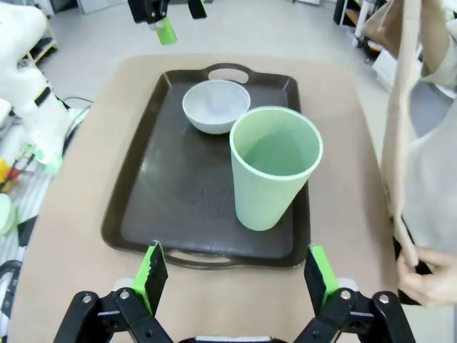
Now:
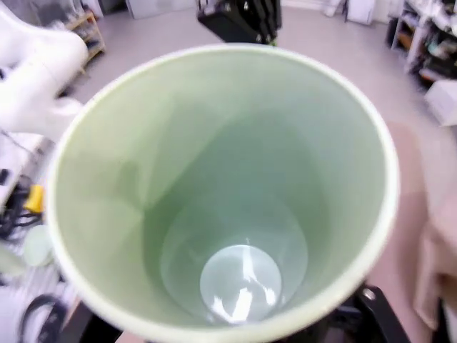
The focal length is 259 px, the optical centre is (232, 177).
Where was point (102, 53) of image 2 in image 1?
[53, 49]
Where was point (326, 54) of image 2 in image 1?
[273, 33]
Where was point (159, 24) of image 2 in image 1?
[109, 17]
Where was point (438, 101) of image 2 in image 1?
[385, 70]
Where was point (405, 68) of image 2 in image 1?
[353, 43]
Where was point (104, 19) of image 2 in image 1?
[55, 17]
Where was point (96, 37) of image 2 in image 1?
[48, 34]
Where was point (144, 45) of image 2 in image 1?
[95, 37]
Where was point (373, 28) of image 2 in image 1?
[322, 7]
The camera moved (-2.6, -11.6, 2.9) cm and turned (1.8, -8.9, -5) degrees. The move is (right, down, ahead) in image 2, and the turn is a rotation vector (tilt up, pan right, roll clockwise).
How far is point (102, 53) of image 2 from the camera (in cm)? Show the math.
In image 1: (53, 49)
Lens distortion: too large to triangulate
Estimated depth ≈ 274.5 cm
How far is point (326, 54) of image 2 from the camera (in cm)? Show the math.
In image 1: (273, 33)
Lens distortion: too large to triangulate
Estimated depth ≈ 223.1 cm
